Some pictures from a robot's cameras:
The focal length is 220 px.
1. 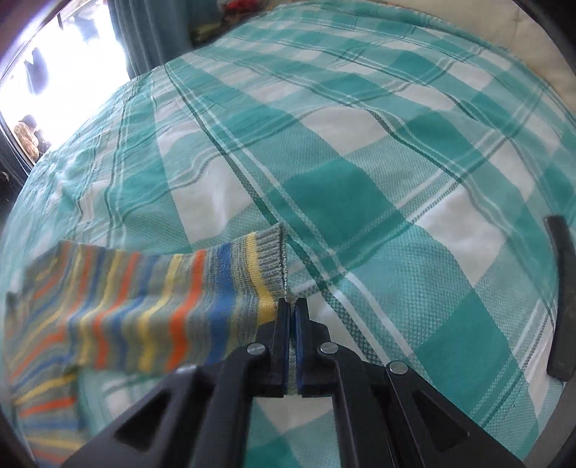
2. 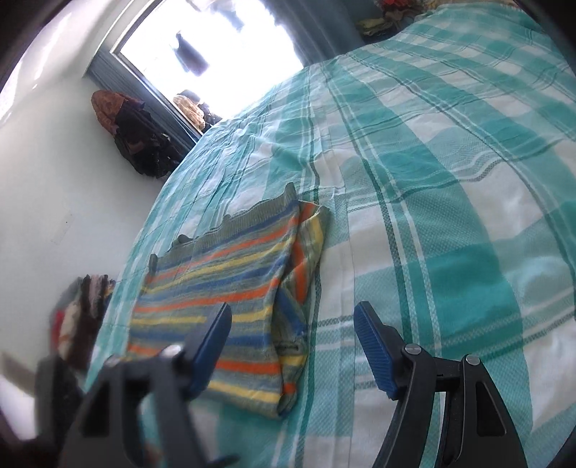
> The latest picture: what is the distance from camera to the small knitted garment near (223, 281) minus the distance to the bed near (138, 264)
-304 mm.
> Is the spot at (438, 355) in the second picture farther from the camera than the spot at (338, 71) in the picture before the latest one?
No.
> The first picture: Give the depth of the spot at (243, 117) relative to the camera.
273 mm.
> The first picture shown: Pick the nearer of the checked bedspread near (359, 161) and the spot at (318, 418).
The spot at (318, 418).
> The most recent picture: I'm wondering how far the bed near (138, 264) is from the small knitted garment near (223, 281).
501 mm.
